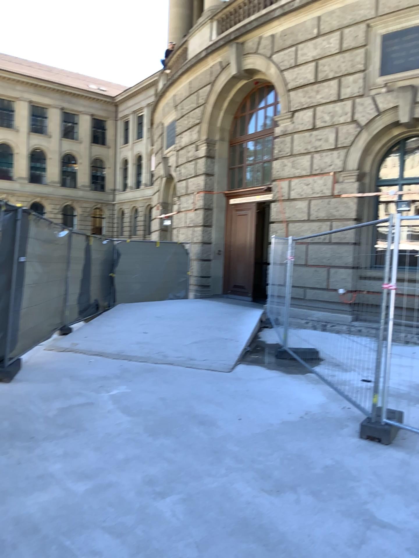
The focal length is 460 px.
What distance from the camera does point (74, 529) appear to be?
247 centimetres

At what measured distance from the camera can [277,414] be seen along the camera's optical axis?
15.0 feet

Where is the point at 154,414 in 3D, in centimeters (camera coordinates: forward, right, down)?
(434, -52, 128)

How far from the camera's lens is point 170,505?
9.04 ft

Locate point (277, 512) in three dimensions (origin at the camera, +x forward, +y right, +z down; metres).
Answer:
(2.75, 0.40, 1.39)

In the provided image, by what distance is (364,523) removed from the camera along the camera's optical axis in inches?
106

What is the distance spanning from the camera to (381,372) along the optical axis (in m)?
4.12

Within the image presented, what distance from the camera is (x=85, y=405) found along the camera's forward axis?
4480mm

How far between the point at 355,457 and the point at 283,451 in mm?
559

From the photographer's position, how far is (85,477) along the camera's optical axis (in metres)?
3.04

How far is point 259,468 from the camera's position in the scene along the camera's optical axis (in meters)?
3.33

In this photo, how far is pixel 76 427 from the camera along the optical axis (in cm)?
391

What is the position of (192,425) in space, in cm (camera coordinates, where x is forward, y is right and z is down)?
(411, -16, 131)

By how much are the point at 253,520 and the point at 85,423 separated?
6.30 ft
